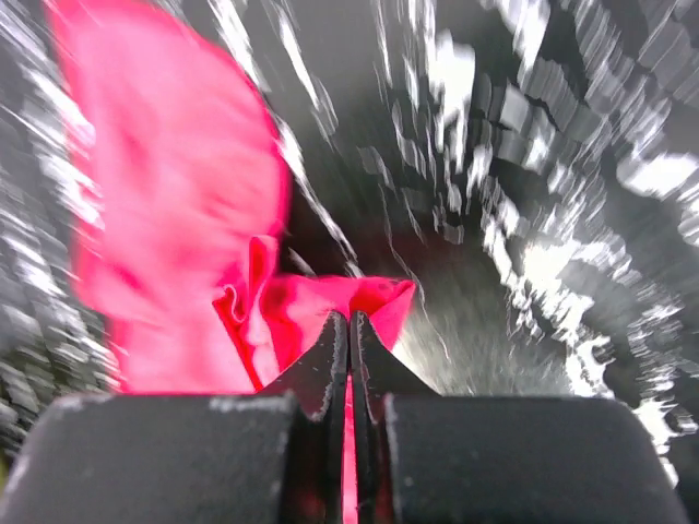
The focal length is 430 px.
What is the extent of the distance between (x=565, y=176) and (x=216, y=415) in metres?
0.284

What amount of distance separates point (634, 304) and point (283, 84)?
0.288 m

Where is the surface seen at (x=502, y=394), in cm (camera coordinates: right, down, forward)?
(10.6, 9.1, 30.2)

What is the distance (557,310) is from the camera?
280mm

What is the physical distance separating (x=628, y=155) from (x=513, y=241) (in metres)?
0.083

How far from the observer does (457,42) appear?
0.280m

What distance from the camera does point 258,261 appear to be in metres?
0.338

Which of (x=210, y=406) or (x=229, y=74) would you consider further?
(x=229, y=74)

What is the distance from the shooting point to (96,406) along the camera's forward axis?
34mm

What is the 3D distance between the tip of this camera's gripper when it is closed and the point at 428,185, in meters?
0.177

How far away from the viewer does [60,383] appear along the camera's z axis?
465mm

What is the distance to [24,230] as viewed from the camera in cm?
45.2

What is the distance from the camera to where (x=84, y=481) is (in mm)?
30

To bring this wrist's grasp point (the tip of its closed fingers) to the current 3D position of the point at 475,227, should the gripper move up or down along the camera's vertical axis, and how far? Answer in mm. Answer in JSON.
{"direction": "up", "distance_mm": 46}

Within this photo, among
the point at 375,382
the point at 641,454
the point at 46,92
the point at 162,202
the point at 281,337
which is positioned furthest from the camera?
the point at 46,92

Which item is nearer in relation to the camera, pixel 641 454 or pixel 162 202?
pixel 641 454

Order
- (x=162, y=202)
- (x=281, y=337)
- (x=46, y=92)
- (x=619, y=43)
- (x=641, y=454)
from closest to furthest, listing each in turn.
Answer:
(x=641, y=454)
(x=619, y=43)
(x=281, y=337)
(x=162, y=202)
(x=46, y=92)

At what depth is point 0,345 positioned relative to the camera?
492mm

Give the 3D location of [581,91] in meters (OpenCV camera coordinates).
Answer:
(0.139, -0.108, 0.259)

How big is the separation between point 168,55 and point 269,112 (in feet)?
0.367

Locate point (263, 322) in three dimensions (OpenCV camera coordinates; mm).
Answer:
(-68, 42, 323)

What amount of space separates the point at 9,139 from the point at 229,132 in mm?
277

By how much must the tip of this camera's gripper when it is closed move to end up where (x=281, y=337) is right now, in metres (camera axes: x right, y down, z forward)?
(-0.052, 0.034, 0.170)

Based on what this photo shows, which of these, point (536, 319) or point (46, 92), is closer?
point (536, 319)

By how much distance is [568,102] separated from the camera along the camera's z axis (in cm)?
26.2

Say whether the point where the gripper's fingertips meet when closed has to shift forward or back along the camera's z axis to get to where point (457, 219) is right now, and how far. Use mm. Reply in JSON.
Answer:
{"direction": "forward", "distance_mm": 146}

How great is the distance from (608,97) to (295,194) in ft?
0.722
